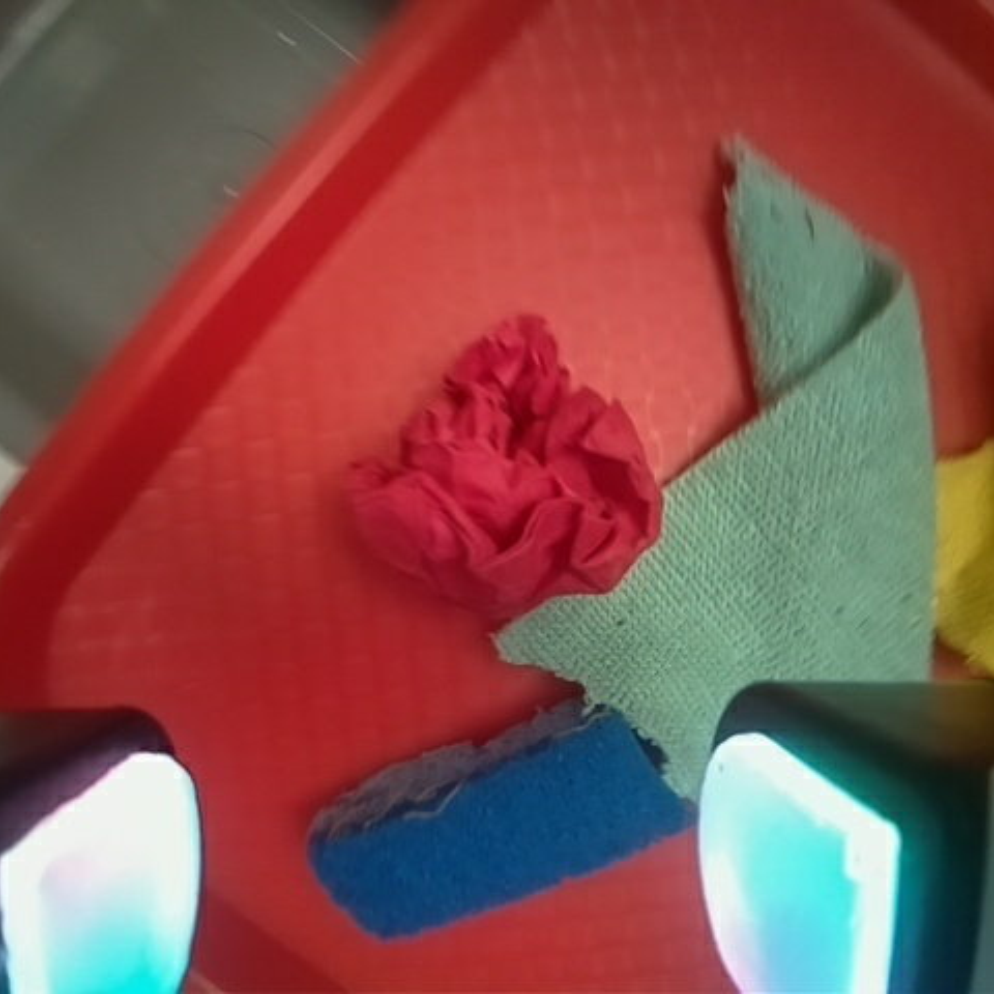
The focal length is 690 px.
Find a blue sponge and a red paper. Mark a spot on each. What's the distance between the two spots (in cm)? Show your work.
Blue sponge: at (500, 821), depth ≈ 13.9 cm
Red paper: at (512, 491), depth ≈ 12.7 cm
Offset in the image plane ≈ 6.7 cm
Depth offset = 13.9 - 12.7 = 1.2 cm
Distance = sqrt(offset in the image plane^2 + depth offset^2) = sqrt(6.7^2 + 1.2^2) = 6.8 cm
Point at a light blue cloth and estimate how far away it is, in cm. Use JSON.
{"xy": [810, 558], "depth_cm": 15.0}
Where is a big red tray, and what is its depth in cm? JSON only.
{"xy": [288, 270], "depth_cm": 15.2}
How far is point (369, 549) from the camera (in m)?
0.158
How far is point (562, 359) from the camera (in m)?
0.160
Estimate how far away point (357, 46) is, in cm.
16.0
